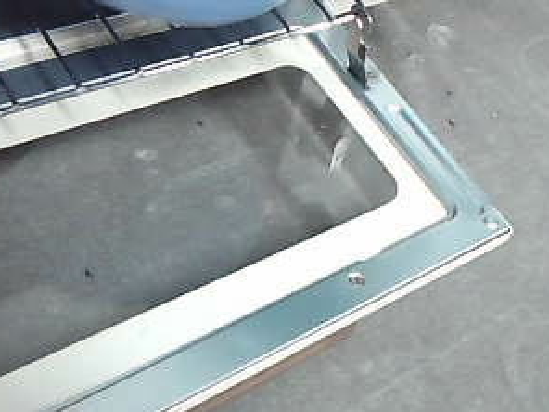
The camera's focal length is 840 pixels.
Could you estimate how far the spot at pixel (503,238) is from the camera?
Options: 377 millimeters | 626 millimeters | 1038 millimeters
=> 377 millimeters
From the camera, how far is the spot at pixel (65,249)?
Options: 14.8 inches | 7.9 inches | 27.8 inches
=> 14.8 inches
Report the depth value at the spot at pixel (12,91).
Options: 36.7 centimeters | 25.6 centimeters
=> 36.7 centimeters
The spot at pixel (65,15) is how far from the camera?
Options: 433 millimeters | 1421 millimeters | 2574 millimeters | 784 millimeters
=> 433 millimeters
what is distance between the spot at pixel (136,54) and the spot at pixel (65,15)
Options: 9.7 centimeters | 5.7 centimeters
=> 5.7 centimeters
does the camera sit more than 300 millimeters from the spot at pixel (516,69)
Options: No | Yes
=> Yes
